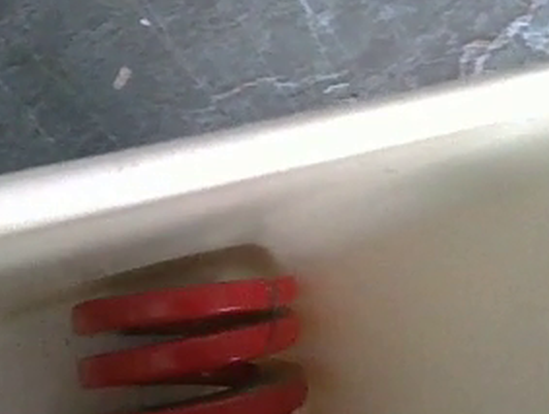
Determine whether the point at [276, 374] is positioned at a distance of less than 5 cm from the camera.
No
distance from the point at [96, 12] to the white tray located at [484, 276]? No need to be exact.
8 cm
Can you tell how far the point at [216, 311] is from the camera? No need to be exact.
9 cm
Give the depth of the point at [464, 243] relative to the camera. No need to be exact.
7 cm
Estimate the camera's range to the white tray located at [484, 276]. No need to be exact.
7 cm
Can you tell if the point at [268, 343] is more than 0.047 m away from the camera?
Yes
